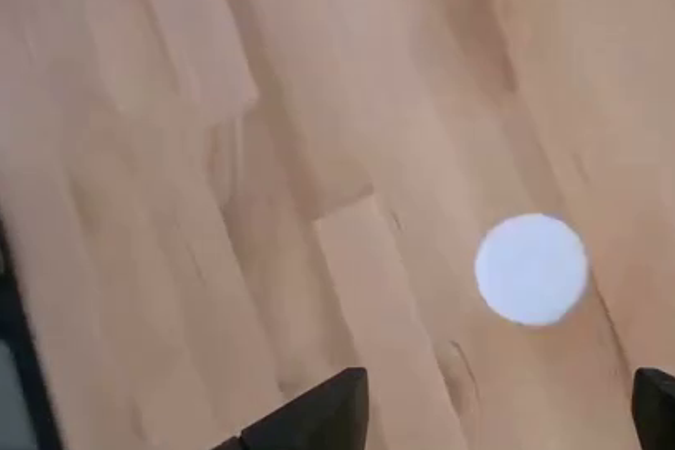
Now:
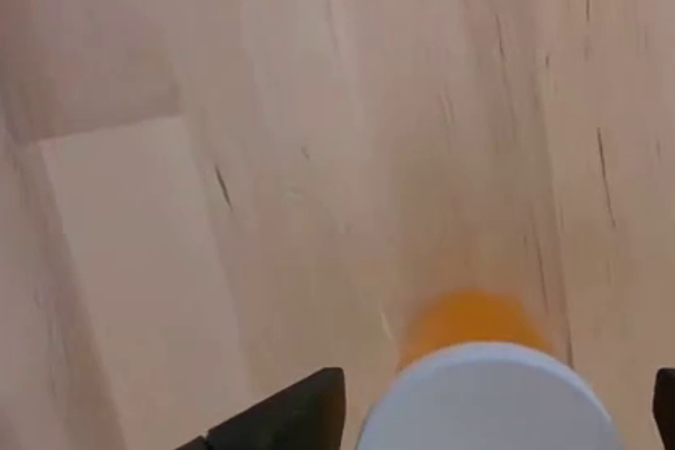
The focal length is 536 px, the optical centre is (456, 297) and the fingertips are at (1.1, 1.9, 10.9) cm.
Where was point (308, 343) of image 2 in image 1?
[447, 299]
